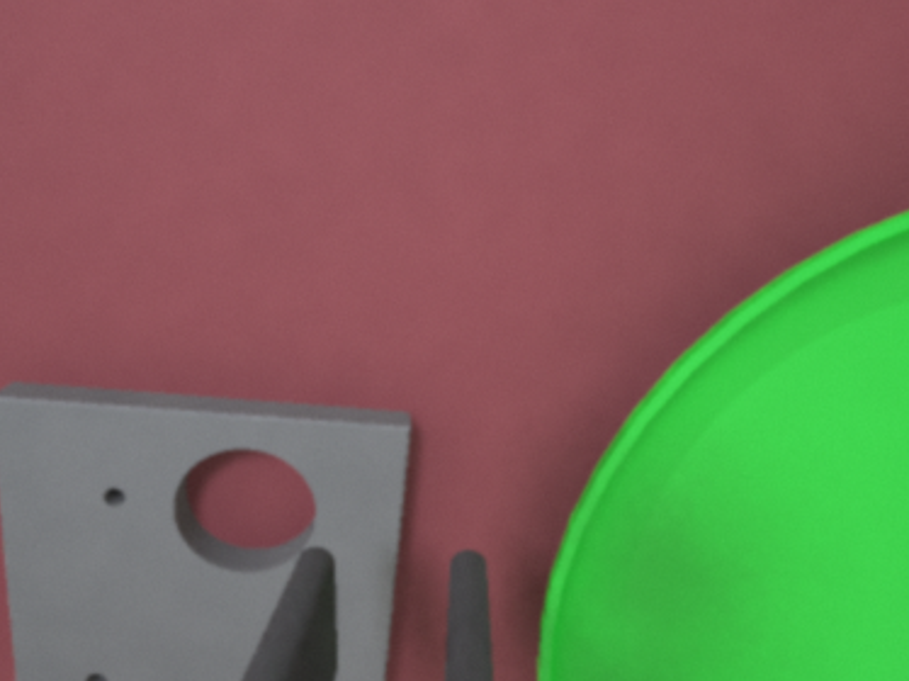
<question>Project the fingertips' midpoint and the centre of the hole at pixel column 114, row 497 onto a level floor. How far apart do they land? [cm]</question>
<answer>6 centimeters</answer>
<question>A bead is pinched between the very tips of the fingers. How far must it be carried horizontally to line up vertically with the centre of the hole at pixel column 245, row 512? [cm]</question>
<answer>3 centimeters</answer>
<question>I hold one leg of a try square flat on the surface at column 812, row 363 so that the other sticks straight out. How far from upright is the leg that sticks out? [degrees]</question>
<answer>0°</answer>
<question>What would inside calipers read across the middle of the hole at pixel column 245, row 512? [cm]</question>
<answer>3 centimeters</answer>
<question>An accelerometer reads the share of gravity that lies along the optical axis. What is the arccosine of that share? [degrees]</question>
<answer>16°</answer>
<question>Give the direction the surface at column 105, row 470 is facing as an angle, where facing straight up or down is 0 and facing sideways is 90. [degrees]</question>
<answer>0°</answer>
